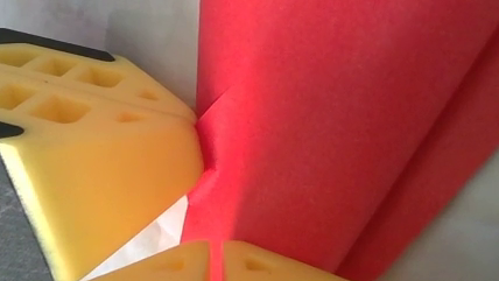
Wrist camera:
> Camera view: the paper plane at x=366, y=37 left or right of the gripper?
For the paper plane at x=366, y=37, it's right.
